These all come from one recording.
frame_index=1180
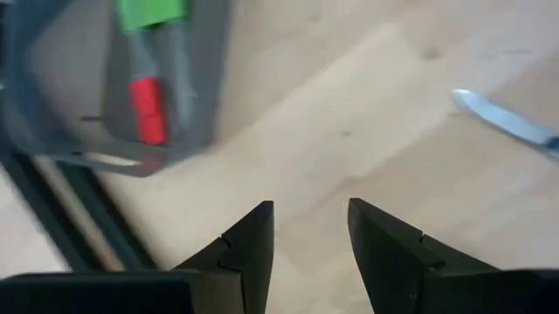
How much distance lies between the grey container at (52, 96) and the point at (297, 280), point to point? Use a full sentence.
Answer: distance from the grey container at (52, 96) to the point at (297, 280) is roughly 30.6 cm
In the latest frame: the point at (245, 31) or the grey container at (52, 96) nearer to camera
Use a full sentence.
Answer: The nearer to the camera, of the point at (245, 31) and the grey container at (52, 96), is the point at (245, 31).
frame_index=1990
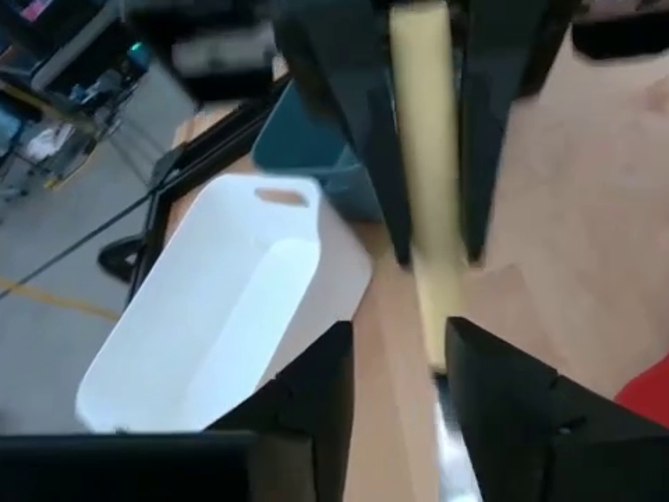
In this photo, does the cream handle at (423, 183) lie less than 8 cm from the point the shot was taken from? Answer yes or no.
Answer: No
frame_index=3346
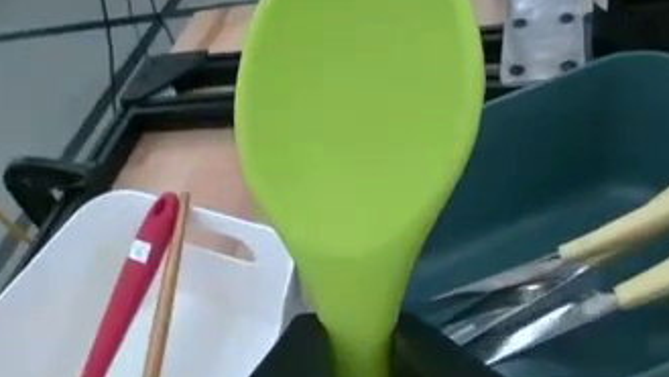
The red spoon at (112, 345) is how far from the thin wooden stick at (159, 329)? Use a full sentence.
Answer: The direct distance between the thin wooden stick at (159, 329) and the red spoon at (112, 345) works out to 2.4 cm.
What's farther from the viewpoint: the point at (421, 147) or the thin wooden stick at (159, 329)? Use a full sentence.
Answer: In terms of distance to the camera, between the point at (421, 147) and the thin wooden stick at (159, 329) the larger belongs to the thin wooden stick at (159, 329).
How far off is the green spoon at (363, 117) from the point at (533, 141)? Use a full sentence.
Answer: The segment joining the point at (533, 141) and the green spoon at (363, 117) has a length of 26.0 cm.
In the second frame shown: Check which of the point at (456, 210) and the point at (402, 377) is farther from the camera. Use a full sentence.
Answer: From the camera's viewpoint, the farther of the point at (456, 210) and the point at (402, 377) is the point at (402, 377).
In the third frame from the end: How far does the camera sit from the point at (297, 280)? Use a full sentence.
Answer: The distance from the camera to the point at (297, 280) is 25.9 cm.
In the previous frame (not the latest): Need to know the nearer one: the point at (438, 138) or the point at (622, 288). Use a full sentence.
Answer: For the point at (438, 138) versus the point at (622, 288), closer to the camera is the point at (438, 138).
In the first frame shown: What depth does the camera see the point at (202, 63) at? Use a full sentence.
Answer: The point at (202, 63) lies at roughly 25.5 cm from the camera.
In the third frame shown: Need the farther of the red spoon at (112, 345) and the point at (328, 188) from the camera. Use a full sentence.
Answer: From the camera's viewpoint, the farther of the red spoon at (112, 345) and the point at (328, 188) is the red spoon at (112, 345).
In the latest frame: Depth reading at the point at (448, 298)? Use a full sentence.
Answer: The picture puts the point at (448, 298) at a depth of 32.2 cm.
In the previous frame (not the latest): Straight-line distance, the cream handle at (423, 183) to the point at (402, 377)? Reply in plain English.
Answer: Straight-line distance, the cream handle at (423, 183) to the point at (402, 377): 17.4 cm.
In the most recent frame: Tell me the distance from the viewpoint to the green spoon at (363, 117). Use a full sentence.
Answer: The z-distance from the camera to the green spoon at (363, 117) is 9.8 cm.
